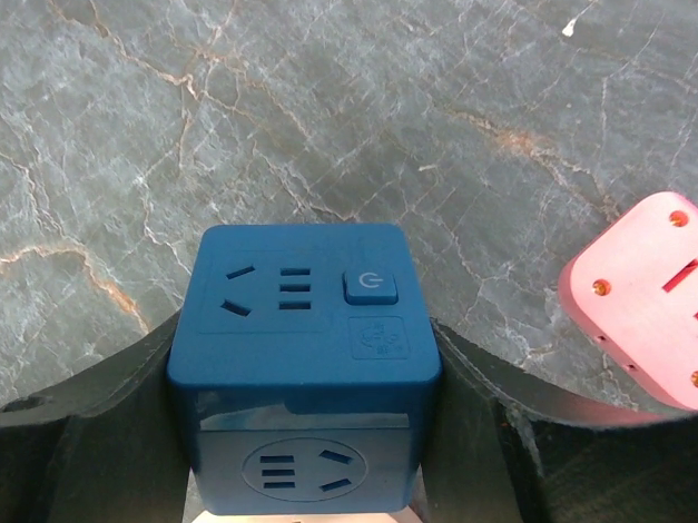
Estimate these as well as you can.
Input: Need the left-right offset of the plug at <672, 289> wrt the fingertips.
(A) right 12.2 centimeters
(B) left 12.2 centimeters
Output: (A) right 12.2 centimeters
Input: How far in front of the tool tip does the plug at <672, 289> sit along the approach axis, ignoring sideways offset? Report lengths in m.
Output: 0.011 meters
